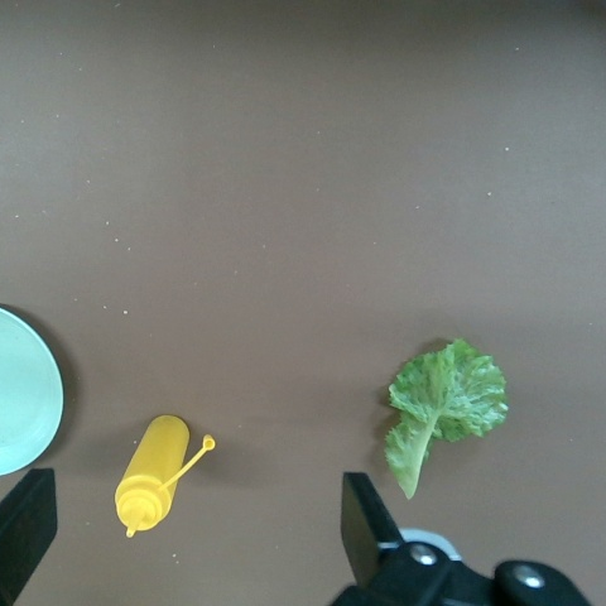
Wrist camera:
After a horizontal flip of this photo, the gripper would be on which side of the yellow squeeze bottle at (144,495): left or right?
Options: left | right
left
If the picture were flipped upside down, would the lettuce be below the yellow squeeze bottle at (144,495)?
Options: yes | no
yes
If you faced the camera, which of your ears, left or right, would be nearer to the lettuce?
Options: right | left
left
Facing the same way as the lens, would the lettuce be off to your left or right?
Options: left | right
right
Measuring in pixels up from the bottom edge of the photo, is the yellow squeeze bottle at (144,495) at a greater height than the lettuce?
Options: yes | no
no
